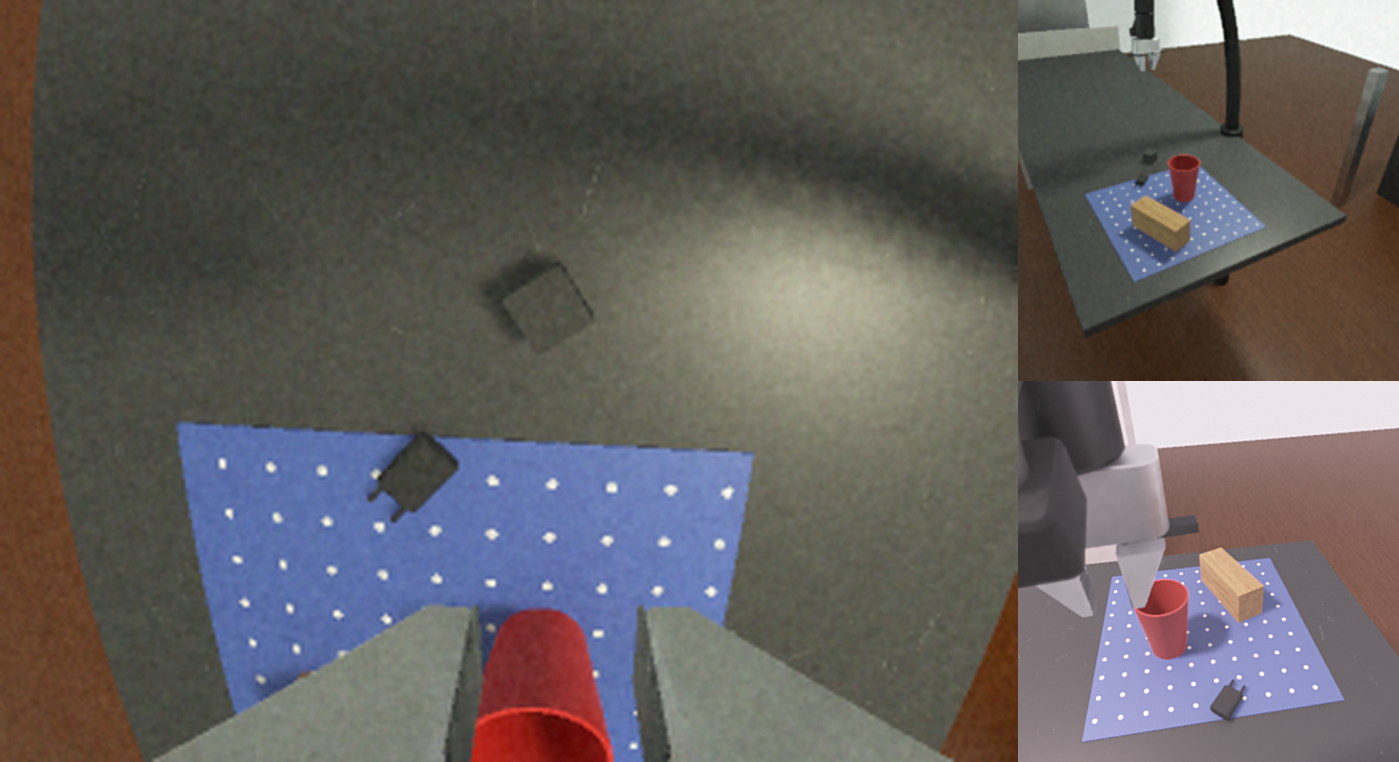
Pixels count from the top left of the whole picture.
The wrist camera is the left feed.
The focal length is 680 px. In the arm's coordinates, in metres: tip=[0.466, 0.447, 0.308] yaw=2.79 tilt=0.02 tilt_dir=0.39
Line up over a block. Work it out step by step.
Block: at (548, 309)
Going straight down, the gripper lands at: (565, 320)
Gap right in the image ~ -0.009 m
Gap up in the image ~ 0.006 m
Image right, in the arm's axes = (cos(yaw), sin(yaw)) = (cos(2.79), sin(2.79)) = (-0.939, 0.344)
Image up, in the arm's axes = (-sin(yaw), cos(yaw)) = (-0.344, -0.939)
Move = gap right * image right + gap up * image up = -0.009 * (-0.939, 0.344) + 0.006 * (-0.344, -0.939) = (0.006, -0.009) m
Goal = tip + move = (0.466, 0.447) + (0.006, -0.009) = (0.472, 0.438) m
Distance to move = sqrt(0.006**2 + (-0.009)**2) = 0.011 m
Lined up already (within 0.02 m)? 0.011 < 0.02, so yes
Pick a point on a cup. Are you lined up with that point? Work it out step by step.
Cup: at (540, 744)
Going straight down, the gripper lands at: (565, 320)
Gap right in the image ~ -0.012 m
Gap up in the image ~ -0.256 m
Image right, in the arm's axes = (cos(yaw), sin(yaw)) = (cos(2.79), sin(2.79)) = (-0.939, 0.344)
Image up, in the arm's axes = (-sin(yaw), cos(yaw)) = (-0.344, -0.939)
Move = gap right * image right + gap up * image up = -0.012 * (-0.939, 0.344) + (-0.256) * (-0.344, -0.939) = (0.099, 0.236) m
Goal = tip + move = (0.466, 0.447) + (0.099, 0.236) = (0.565, 0.683) m
Distance to move = sqrt(0.099**2 + 0.236**2) = 0.256 m
Lined up (within 0.02 m)? 0.256 >= 0.02, so no
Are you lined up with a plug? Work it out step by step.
Plug: at (415, 473)
Going straight down, the gripper lands at: (565, 320)
Gap right in the image ~ -0.086 m
Gap up in the image ~ -0.091 m
Image right, in the arm's axes = (cos(yaw), sin(yaw)) = (cos(2.79), sin(2.79)) = (-0.939, 0.344)
Image up, in the arm's axes = (-sin(yaw), cos(yaw)) = (-0.344, -0.939)
Move = gap right * image right + gap up * image up = -0.086 * (-0.939, 0.344) + (-0.091) * (-0.344, -0.939) = (0.112, 0.056) m
Goal = tip + move = (0.466, 0.447) + (0.112, 0.056) = (0.578, 0.503) m
Distance to move = sqrt(0.112**2 + 0.056**2) = 0.125 m
Lined up (within 0.02 m)? 0.125 >= 0.02, so no
